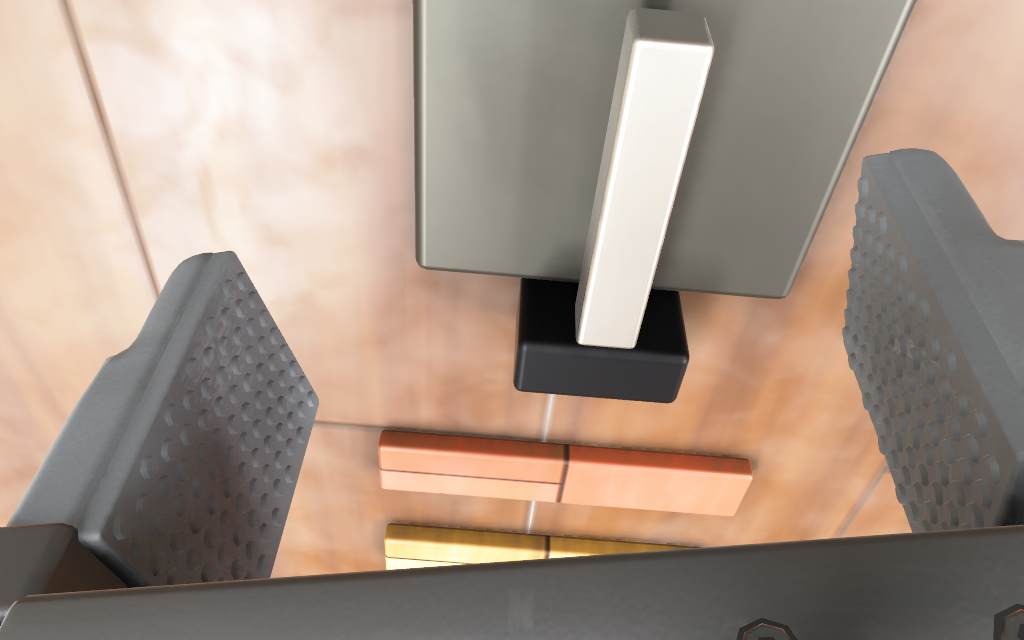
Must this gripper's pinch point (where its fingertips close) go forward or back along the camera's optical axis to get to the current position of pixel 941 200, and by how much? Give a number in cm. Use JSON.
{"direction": "back", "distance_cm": 3.2}

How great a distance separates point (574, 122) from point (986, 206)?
0.13m

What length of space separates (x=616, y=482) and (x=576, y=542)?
6.0 cm

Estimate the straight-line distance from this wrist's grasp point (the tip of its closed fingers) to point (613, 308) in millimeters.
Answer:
95

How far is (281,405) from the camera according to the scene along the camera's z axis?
0.14m

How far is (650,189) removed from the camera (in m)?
0.20

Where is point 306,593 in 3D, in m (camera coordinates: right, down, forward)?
(-0.018, 0.024, 0.070)

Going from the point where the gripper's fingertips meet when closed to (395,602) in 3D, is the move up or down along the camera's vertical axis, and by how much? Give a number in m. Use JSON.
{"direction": "down", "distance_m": 0.028}

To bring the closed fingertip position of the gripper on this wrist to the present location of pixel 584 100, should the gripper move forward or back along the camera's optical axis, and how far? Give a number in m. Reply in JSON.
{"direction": "forward", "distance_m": 0.075}

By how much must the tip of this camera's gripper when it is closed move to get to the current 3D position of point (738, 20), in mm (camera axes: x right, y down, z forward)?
(48, -68, 59)

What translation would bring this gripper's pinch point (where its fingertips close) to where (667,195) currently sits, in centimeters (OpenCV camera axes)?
(3.2, -2.7, 6.5)

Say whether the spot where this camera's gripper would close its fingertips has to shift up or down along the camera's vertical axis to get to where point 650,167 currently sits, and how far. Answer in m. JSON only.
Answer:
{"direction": "up", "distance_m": 0.033}

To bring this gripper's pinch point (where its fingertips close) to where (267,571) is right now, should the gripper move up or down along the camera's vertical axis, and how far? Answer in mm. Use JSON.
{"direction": "down", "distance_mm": 43}

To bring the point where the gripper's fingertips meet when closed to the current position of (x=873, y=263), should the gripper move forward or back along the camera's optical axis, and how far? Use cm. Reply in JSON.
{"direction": "back", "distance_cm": 2.2}

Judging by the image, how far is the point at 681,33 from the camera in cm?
17.2

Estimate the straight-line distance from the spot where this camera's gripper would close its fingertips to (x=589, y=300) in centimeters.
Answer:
9.2

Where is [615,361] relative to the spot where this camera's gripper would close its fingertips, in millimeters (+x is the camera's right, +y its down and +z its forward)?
(25, 16, 106)

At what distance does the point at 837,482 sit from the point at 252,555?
27.7 centimetres

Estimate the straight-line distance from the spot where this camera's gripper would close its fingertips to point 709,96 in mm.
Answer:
101

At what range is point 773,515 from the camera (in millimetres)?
351
